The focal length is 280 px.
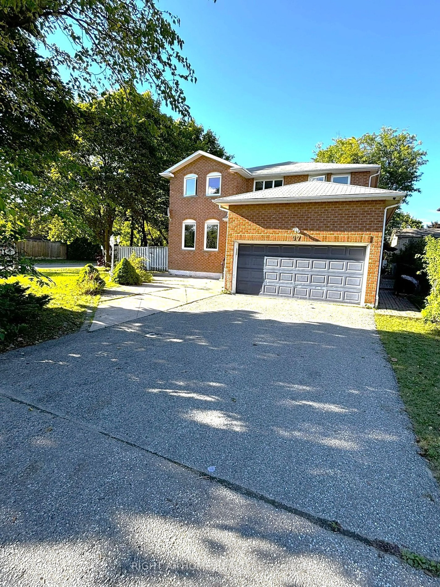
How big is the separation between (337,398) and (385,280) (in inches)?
762

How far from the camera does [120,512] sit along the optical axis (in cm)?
188

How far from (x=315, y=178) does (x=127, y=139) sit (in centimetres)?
1203

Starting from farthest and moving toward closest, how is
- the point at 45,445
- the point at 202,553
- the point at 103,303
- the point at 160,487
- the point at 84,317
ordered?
the point at 103,303 > the point at 84,317 > the point at 45,445 > the point at 160,487 > the point at 202,553

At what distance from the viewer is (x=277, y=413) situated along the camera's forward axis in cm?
324

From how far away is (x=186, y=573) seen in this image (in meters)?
1.54

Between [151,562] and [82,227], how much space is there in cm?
470

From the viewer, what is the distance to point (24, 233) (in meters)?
4.99

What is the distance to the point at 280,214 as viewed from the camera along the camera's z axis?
1046 cm

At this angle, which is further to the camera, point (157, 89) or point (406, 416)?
point (157, 89)

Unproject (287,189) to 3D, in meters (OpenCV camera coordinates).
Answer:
(2.74, -4.21, 11.35)

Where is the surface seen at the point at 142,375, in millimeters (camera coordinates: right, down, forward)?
(-1142, 1200, 4113)

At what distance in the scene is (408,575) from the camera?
5.16 feet

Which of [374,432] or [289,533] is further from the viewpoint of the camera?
[374,432]

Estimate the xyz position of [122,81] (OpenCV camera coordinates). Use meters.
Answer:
(-1.99, -4.33, 5.70)

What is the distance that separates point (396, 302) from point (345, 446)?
10.4m

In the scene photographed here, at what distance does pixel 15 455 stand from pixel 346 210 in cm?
1019

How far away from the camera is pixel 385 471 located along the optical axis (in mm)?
2402

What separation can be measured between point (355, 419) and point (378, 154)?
30.6m

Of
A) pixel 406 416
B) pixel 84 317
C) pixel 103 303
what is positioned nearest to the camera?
pixel 406 416

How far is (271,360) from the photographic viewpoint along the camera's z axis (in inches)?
191

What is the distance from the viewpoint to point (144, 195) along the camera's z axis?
773 inches

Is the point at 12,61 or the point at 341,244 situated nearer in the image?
the point at 12,61
